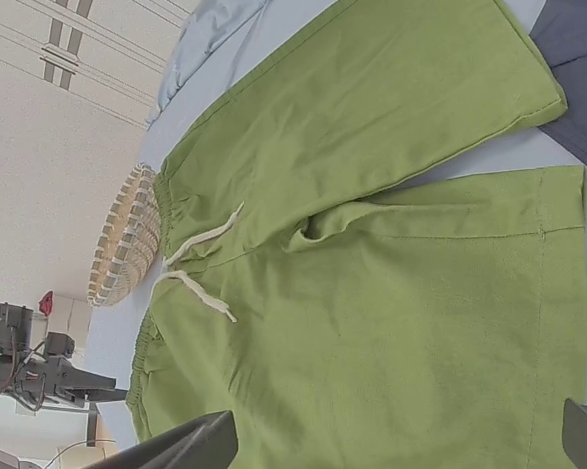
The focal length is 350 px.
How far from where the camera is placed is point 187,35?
0.978 metres

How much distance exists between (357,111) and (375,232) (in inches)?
4.42

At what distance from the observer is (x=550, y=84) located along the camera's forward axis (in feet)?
0.445

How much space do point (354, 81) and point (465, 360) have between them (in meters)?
0.247

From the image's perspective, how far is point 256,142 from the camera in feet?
1.302

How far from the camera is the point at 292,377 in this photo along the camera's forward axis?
0.777ft

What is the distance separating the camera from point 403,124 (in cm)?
21.5

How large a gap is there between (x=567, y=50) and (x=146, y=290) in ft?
2.163

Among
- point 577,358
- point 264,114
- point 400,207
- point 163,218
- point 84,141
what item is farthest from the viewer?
point 84,141

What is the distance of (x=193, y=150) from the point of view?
0.516 metres

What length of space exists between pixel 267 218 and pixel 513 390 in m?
0.200

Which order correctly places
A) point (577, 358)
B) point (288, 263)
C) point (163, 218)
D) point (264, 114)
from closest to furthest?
point (577, 358) → point (288, 263) → point (264, 114) → point (163, 218)

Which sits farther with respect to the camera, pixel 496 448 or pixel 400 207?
pixel 400 207

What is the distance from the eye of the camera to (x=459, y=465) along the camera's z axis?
0.422 ft

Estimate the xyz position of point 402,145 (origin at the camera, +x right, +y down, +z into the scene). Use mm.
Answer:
(65, -56, 206)

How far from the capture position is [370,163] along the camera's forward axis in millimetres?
211

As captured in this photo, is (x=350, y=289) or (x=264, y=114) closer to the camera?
(x=350, y=289)

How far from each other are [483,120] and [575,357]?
0.129 m

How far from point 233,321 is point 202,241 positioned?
128 mm

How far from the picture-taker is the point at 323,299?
235 millimetres

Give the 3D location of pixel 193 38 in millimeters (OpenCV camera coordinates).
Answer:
(-305, -545, 943)

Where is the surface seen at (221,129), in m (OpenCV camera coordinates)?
(-0.101, -0.140, 0.478)

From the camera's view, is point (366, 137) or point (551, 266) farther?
point (366, 137)
